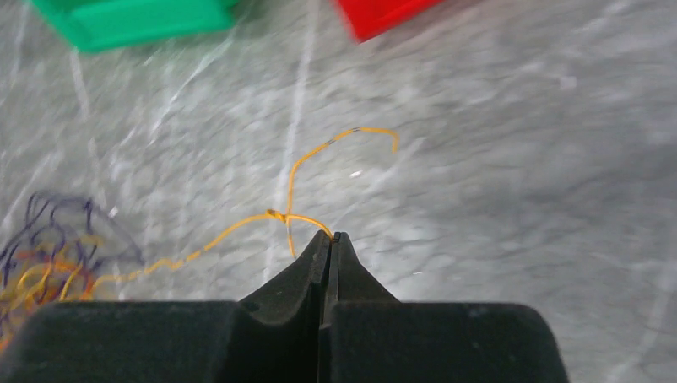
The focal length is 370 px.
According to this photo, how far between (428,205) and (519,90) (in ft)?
0.273

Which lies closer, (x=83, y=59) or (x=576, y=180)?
(x=576, y=180)

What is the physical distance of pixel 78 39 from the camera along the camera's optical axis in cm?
24.4

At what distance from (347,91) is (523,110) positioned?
0.104 metres

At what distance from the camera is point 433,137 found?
219 millimetres

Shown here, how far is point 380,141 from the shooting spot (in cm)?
22.9

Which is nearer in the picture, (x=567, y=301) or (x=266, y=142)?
(x=567, y=301)

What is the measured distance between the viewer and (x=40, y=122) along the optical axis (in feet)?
1.017

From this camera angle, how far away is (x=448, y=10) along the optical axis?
0.694ft

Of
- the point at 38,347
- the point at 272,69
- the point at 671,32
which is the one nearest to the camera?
the point at 38,347

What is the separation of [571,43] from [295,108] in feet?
0.538

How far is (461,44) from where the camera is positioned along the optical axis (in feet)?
0.692

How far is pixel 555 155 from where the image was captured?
0.660ft

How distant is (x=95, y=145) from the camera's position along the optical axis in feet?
0.967

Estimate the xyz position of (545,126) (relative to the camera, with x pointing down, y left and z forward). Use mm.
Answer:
(-36, -116, 201)

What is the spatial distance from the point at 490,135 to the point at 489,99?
0.068ft

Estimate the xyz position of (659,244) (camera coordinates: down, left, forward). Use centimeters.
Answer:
(2.8, -17.1, 19.0)
